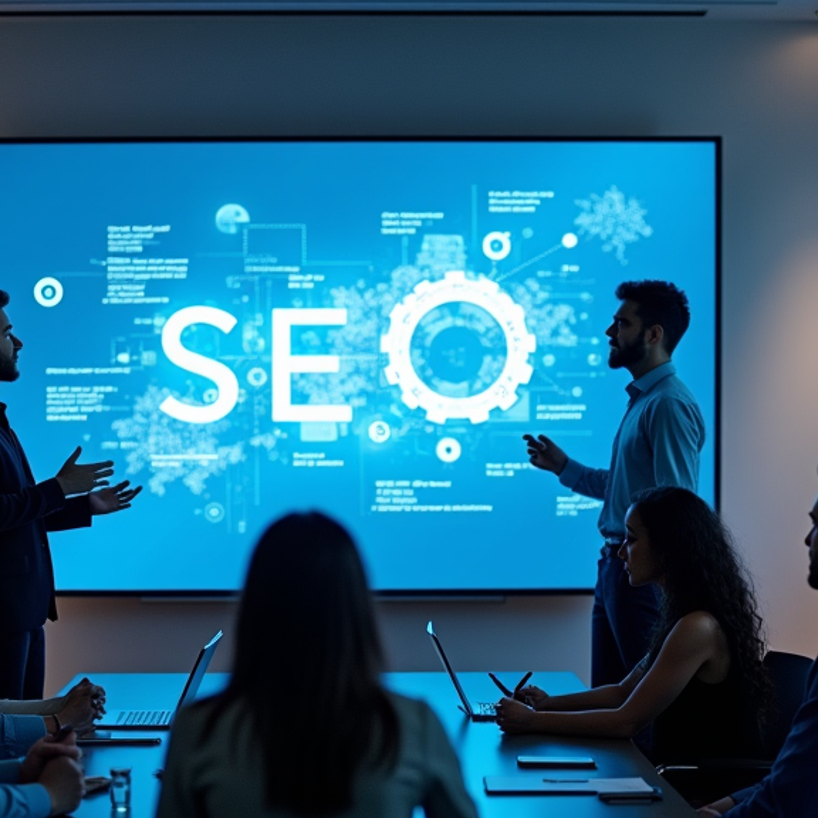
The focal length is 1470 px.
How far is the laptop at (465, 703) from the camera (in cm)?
378.7
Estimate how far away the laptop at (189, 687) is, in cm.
370.3
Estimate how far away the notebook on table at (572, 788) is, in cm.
294.9
